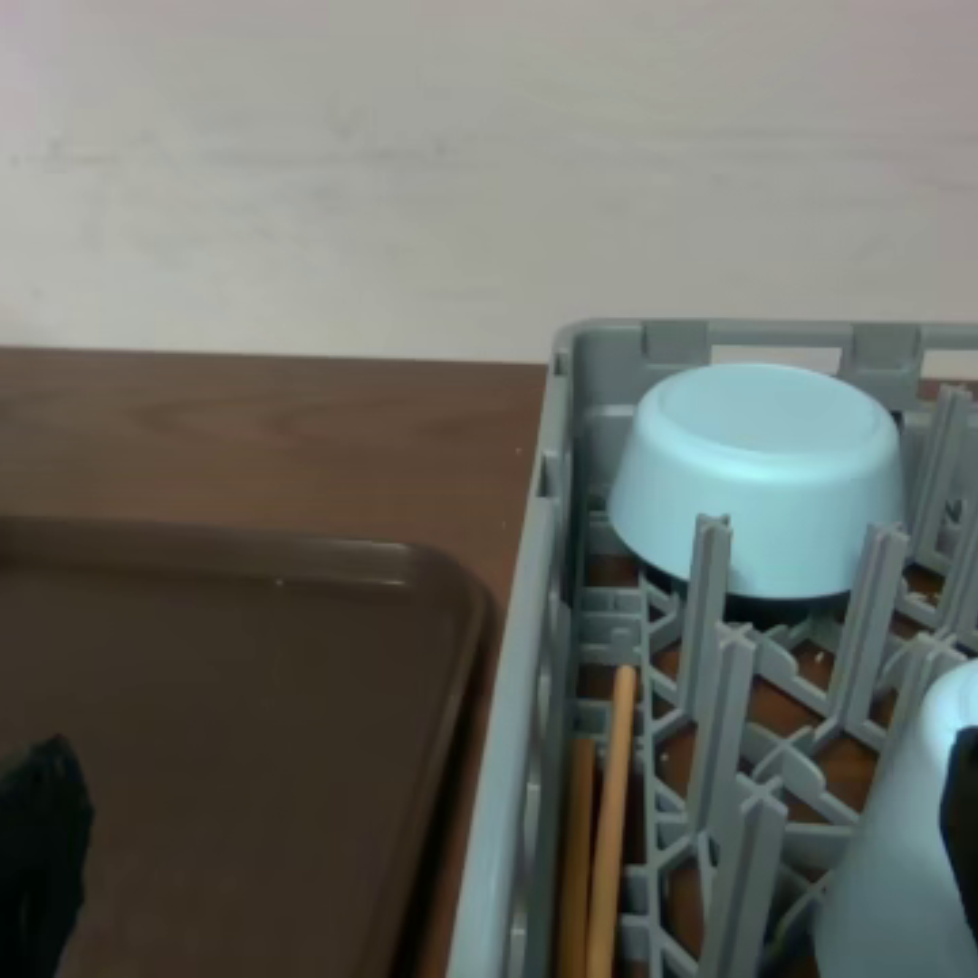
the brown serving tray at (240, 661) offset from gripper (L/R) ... 10.7 centimeters to the left
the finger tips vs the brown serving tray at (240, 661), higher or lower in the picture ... lower
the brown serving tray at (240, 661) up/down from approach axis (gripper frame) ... 14.7 centimeters down
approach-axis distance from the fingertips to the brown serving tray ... 22.9 centimeters
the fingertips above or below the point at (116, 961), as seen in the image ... above
